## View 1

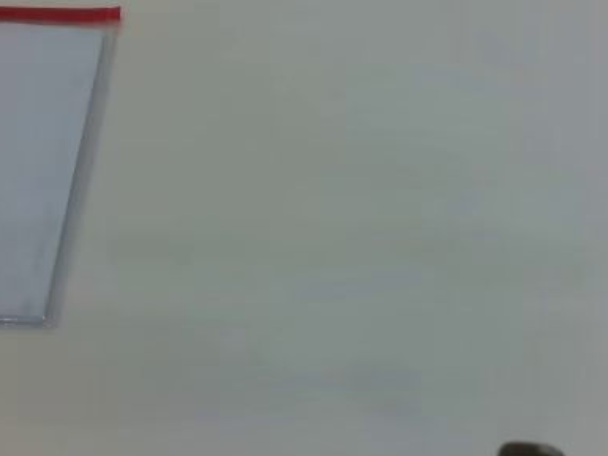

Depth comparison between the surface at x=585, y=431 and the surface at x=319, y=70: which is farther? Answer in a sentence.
The surface at x=319, y=70 is further.
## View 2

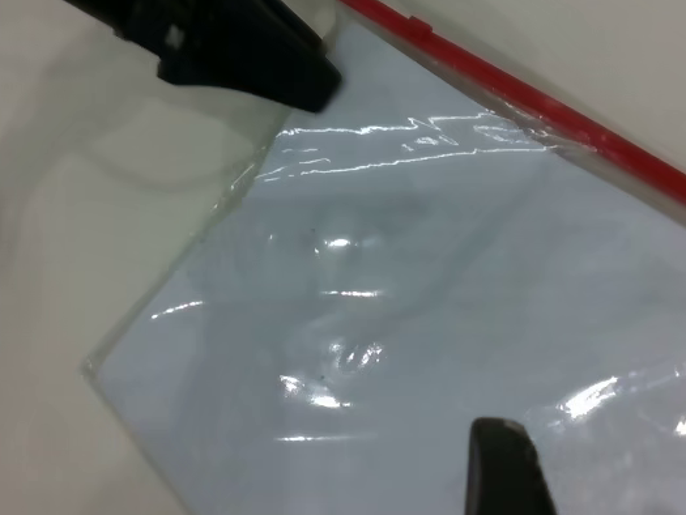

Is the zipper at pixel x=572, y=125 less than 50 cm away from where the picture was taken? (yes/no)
Yes
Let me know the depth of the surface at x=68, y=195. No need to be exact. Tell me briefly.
Looks like 44 cm.
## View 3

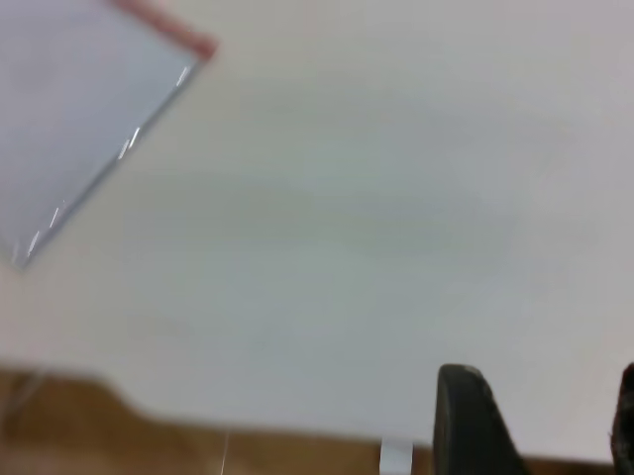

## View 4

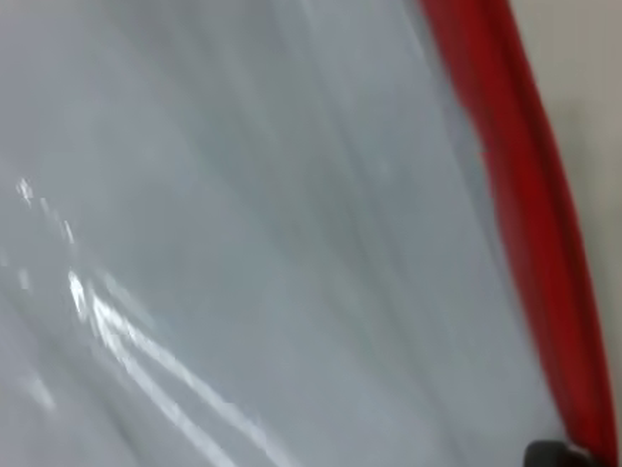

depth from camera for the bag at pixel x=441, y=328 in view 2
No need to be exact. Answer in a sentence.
That's 32 cm.
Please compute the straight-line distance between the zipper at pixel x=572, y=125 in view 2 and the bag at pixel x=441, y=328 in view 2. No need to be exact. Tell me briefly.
Close to 10 cm.
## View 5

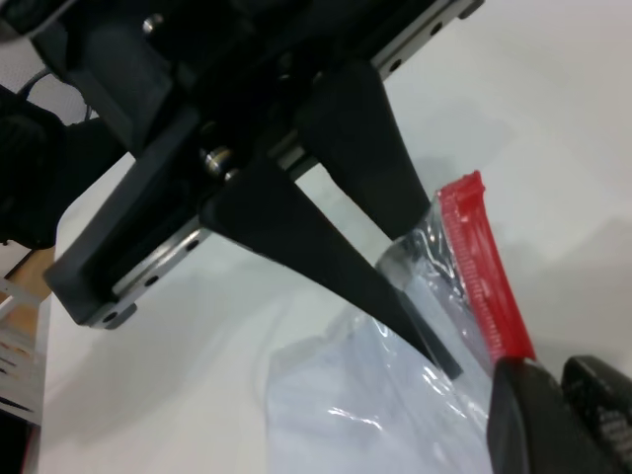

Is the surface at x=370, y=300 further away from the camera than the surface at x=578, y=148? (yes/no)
No
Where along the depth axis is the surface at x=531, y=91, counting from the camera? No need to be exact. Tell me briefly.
34 cm or so.
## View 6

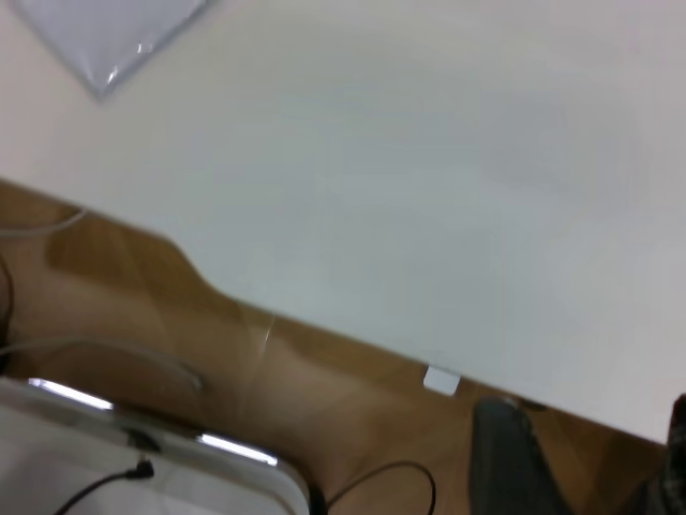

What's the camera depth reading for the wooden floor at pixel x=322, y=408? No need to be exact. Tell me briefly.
Somewhere near 125 cm.
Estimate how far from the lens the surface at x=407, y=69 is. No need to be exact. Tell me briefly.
Roughly 45 cm from the viewpoint.
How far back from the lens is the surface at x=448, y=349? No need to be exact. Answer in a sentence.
The depth is 42 cm.
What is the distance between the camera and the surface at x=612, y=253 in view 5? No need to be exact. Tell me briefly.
26 cm.
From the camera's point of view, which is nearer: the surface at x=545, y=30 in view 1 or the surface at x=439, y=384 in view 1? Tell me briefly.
the surface at x=439, y=384 in view 1
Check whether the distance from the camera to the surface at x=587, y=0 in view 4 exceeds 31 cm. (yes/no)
No
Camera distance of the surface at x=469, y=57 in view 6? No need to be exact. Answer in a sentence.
The depth is 45 cm.
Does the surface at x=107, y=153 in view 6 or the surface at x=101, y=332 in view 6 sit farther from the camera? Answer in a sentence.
The surface at x=101, y=332 in view 6 is further away.
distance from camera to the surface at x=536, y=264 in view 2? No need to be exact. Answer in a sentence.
The depth is 31 cm.
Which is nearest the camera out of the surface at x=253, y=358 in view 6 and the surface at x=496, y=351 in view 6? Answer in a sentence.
Pretty sure it's the surface at x=496, y=351 in view 6.
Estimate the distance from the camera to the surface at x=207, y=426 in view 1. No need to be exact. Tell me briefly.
Close to 49 cm.
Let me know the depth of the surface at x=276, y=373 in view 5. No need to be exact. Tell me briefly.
Estimated at 34 cm.
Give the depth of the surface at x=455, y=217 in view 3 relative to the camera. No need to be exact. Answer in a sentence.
The camera is 49 cm from the surface at x=455, y=217 in view 3.
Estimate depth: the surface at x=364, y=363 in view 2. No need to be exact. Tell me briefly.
33 cm or so.
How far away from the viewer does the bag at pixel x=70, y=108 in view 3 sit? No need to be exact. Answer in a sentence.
That's 51 cm.
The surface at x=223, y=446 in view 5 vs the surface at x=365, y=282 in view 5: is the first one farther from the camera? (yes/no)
Yes
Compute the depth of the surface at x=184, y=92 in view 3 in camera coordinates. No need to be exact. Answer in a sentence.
The camera is 52 cm from the surface at x=184, y=92 in view 3.
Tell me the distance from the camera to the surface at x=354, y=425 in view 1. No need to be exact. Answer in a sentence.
I'd estimate 49 cm.
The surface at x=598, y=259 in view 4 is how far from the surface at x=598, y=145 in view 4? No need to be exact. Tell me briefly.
Best guess: 3 cm.
